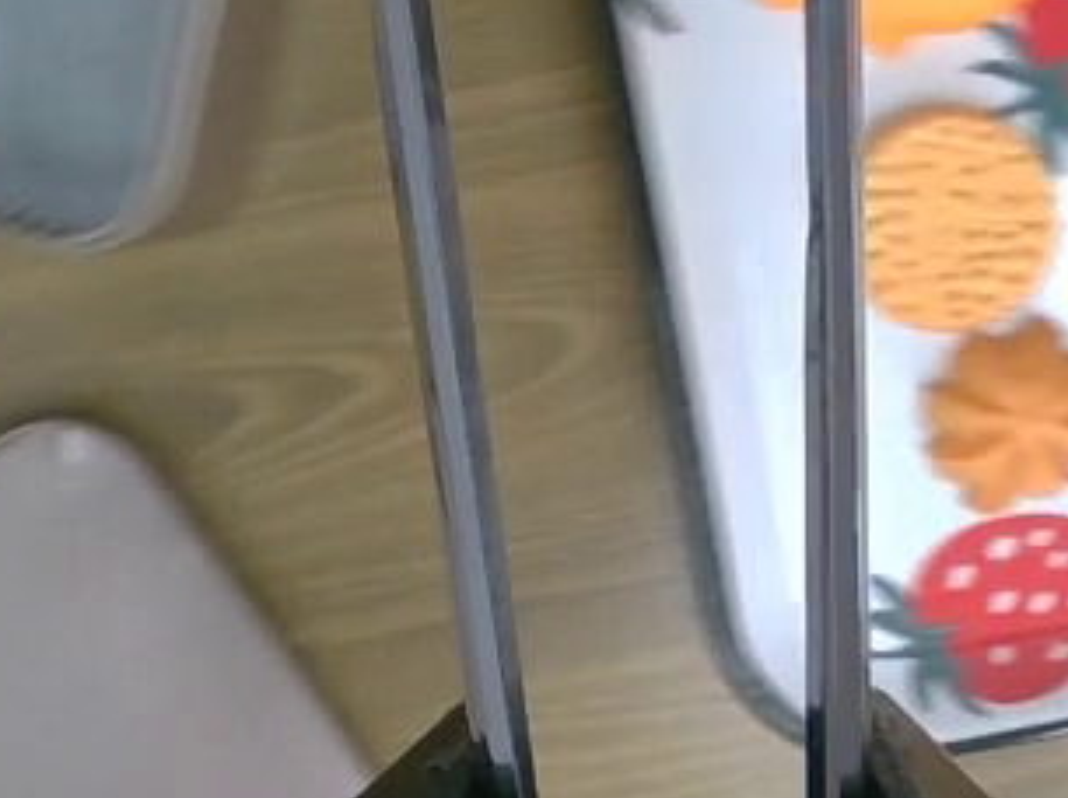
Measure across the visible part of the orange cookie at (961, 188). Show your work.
Actual size ≈ 4.8 cm
Endpoints: (961, 106), (961, 334)
Size in the image = 334 - 106 = 228 px
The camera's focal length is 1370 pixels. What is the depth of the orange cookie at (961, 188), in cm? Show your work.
Depth = focal length × actual size / size in the image = 1370 × 4.8 / 228 = 28.8 cm
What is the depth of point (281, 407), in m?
0.319
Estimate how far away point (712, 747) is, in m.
0.347
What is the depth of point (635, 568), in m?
0.333
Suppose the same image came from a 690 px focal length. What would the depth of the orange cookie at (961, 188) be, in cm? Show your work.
Depth = focal length × actual size / size in the image = 690 × 4.8 / 228 = 14.5 cm
